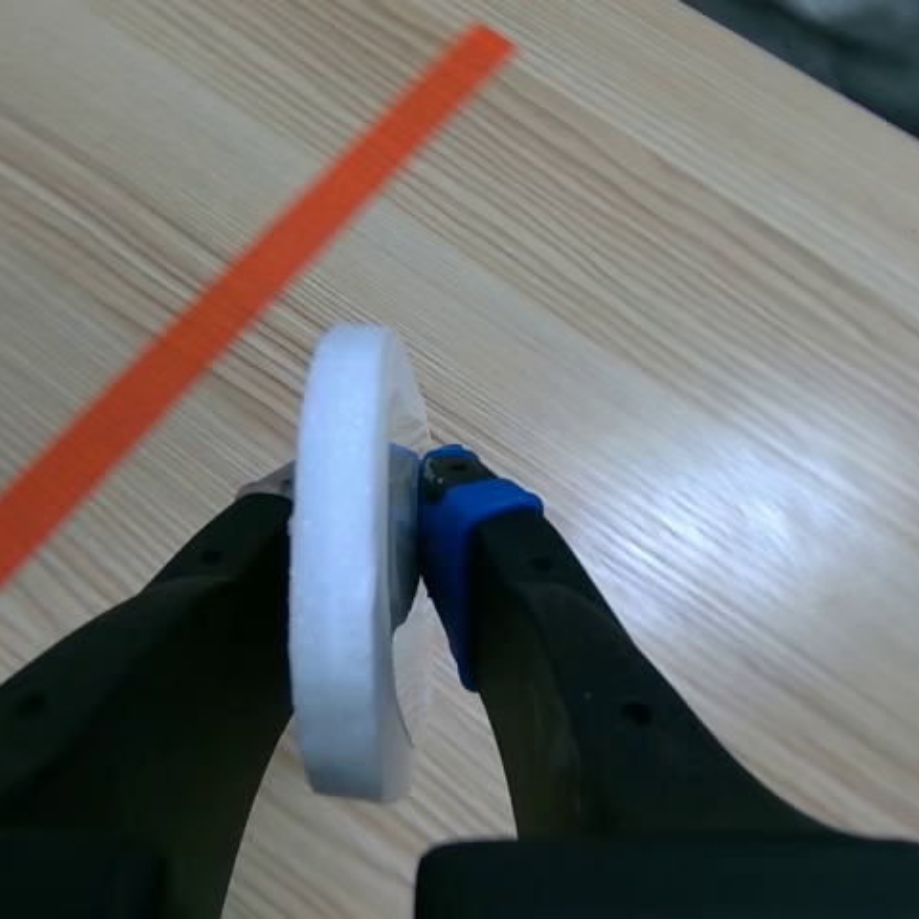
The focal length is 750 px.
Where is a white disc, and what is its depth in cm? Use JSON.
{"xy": [357, 642], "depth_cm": 7.9}
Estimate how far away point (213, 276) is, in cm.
24.3
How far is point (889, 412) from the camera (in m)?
0.25
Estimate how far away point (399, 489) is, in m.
0.10
